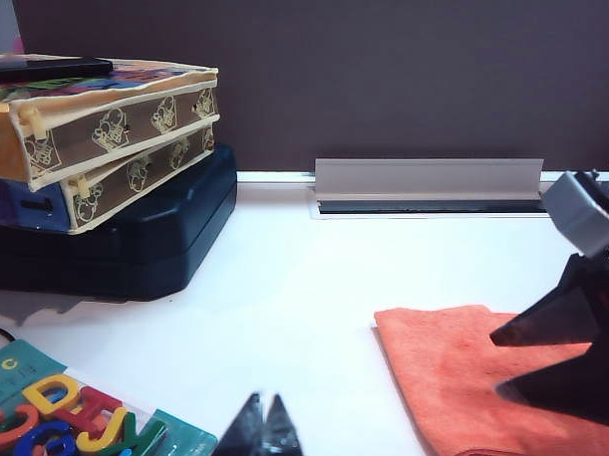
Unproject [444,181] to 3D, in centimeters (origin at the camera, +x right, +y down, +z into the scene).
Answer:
(22.6, -7.5, 73.4)

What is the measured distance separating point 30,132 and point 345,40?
1.602 ft

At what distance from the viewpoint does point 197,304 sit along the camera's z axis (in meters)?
0.445

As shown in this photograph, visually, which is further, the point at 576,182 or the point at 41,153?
the point at 41,153

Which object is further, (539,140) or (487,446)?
(539,140)

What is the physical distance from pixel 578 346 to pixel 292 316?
246mm

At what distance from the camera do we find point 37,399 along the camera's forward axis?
279 mm

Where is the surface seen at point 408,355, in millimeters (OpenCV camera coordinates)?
(84, 103, 364)

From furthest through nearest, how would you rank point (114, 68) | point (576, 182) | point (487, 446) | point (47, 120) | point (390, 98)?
1. point (390, 98)
2. point (114, 68)
3. point (47, 120)
4. point (487, 446)
5. point (576, 182)

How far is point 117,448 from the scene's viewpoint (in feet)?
0.817

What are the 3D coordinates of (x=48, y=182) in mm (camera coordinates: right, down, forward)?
(-187, -33, 335)

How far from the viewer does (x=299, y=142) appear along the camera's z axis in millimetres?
746

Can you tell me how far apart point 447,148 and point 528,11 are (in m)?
0.224

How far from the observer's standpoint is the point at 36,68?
0.439 meters

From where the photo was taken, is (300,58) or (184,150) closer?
(184,150)

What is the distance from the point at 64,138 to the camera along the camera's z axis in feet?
1.122

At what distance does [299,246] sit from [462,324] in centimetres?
22.5

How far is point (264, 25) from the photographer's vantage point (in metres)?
0.665

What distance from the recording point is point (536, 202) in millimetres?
706

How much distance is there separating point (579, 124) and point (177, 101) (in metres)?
0.640

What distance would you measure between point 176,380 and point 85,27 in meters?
0.558

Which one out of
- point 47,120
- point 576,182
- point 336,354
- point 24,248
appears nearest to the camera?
point 576,182

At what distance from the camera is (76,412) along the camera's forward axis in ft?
0.895
